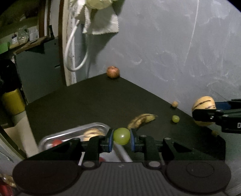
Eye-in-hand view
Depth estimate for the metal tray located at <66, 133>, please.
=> approximately 0.26 meters
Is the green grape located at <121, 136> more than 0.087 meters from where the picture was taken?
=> yes
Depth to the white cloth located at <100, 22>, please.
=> approximately 0.42 meters
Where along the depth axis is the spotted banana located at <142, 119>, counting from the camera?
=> approximately 0.32 meters
